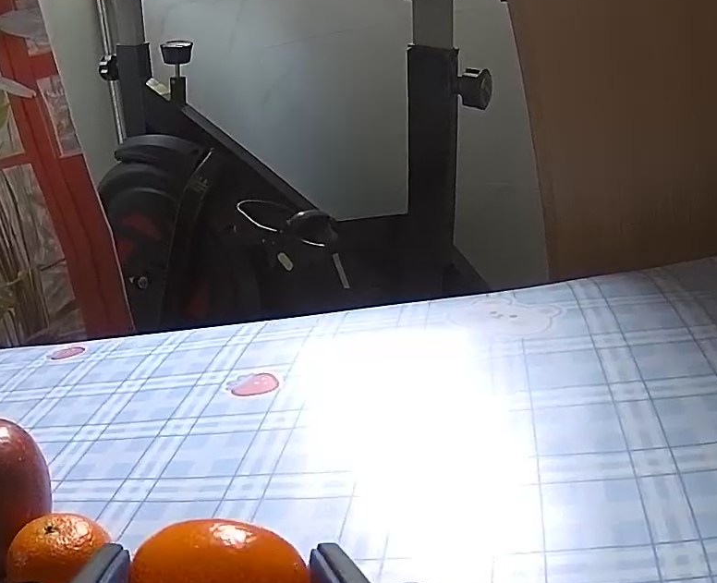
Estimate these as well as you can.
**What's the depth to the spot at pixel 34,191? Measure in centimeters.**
106.2 cm.

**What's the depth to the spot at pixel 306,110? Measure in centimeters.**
133.0 cm.

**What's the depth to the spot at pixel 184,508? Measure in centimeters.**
25.7 cm.

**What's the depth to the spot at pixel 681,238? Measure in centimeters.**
46.2 cm.

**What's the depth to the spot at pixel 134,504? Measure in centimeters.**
26.4 cm.

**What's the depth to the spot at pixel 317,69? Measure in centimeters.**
128.2 cm.

